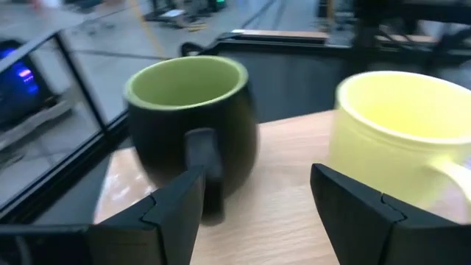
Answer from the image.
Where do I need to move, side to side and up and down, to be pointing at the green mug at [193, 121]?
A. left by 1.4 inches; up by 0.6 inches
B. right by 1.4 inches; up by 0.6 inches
A.
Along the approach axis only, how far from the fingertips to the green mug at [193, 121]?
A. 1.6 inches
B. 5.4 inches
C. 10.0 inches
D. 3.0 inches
A.
